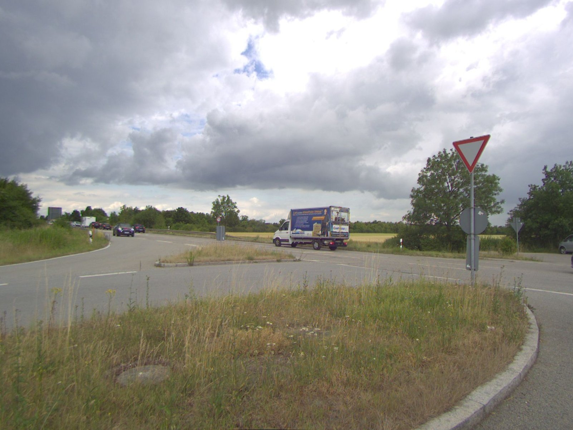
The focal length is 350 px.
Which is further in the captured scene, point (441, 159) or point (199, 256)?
point (441, 159)

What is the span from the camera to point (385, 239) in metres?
35.1

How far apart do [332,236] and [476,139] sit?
18202 mm

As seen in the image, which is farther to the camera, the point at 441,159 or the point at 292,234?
the point at 441,159

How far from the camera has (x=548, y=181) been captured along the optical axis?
37031 mm

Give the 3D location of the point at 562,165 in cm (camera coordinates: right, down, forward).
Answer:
(2991, -514, 3972)

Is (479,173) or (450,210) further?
(479,173)

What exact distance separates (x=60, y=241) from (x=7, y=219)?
15.6 metres

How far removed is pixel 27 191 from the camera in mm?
33712

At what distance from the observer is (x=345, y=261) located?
557 inches

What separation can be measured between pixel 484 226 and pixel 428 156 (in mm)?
7533

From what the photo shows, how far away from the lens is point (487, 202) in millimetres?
29318

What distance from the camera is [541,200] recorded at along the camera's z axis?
38.4 meters

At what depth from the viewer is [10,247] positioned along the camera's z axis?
16.4 m

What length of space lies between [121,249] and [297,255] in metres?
9.27

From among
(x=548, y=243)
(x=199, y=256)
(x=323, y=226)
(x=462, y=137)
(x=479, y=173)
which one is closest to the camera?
(x=462, y=137)

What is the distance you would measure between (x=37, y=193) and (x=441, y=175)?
1548 inches

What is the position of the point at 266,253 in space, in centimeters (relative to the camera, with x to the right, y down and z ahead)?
(-82, 151, 1425)

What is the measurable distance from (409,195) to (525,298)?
89.5ft

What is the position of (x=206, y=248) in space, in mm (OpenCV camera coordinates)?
(-3396, 1358, 14850)

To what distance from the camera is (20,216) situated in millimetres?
31074

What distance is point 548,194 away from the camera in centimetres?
3799

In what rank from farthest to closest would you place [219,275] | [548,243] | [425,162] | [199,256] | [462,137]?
1. [548,243]
2. [425,162]
3. [199,256]
4. [219,275]
5. [462,137]
